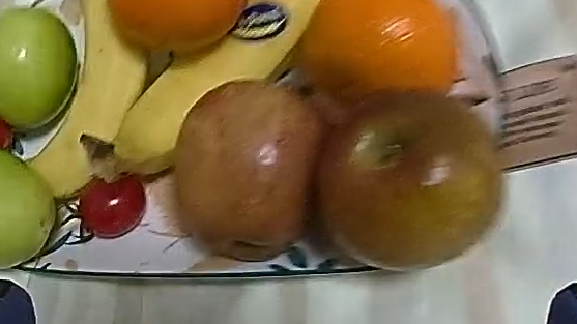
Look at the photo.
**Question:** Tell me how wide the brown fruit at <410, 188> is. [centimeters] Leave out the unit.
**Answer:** 6.0

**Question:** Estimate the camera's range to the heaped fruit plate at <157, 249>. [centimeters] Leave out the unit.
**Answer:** 26.2

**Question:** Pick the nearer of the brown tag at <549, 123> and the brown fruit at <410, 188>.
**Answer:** brown fruit

